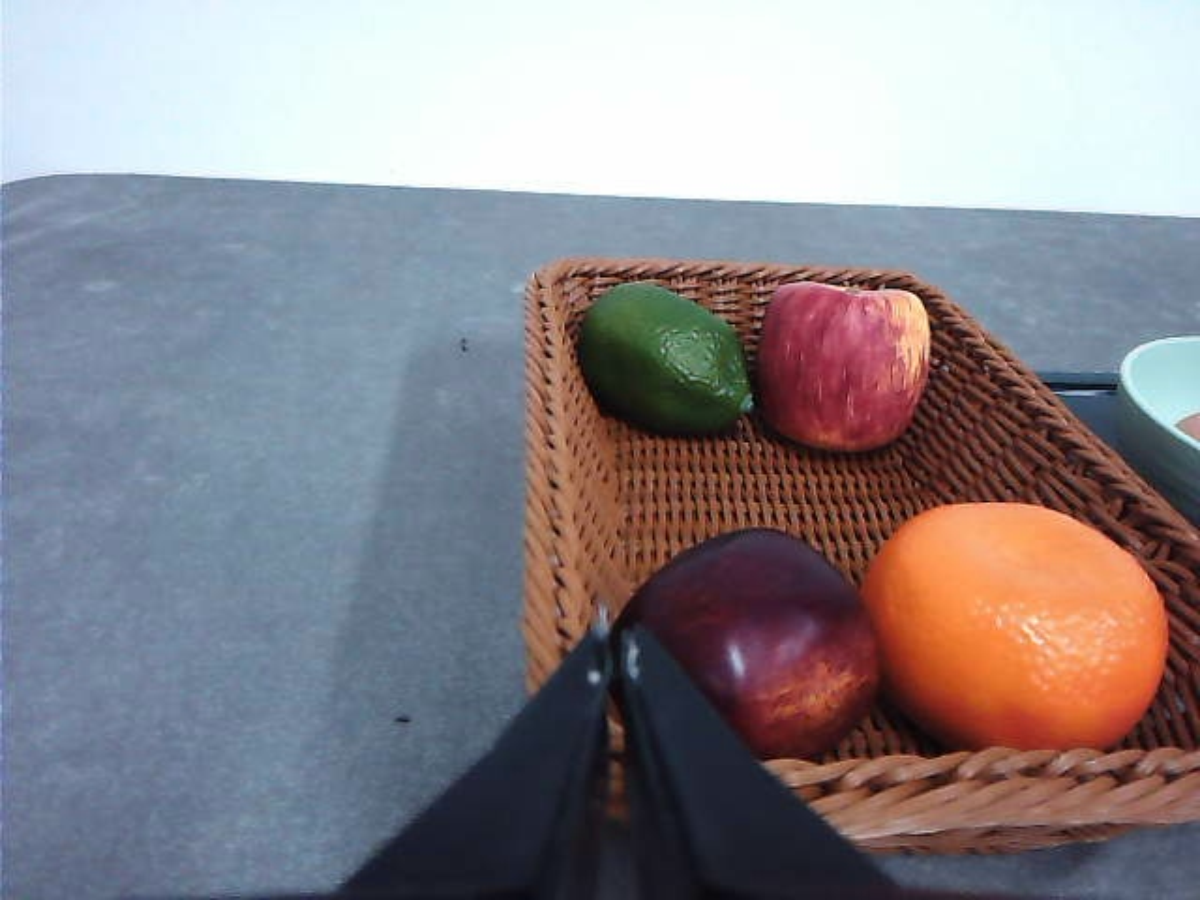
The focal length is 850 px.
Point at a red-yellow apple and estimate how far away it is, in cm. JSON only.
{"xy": [842, 366], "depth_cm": 33.5}
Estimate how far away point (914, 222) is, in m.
0.71
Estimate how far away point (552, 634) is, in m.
0.20
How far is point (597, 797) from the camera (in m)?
0.10
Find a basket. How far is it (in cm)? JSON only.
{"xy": [563, 490], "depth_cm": 24.5}
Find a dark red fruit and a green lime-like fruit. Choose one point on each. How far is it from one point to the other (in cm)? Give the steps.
Dark red fruit: pixel (756, 640), depth ≈ 19.9 cm
Green lime-like fruit: pixel (662, 360), depth ≈ 34.9 cm
Offset in the image plane ≈ 8.2 cm
Depth offset = 34.9 - 19.9 = 15.0 cm
Total distance = sqrt(offset in the image plane^2 + depth offset^2) = sqrt(8.2^2 + 15.0^2) = 17.1 cm
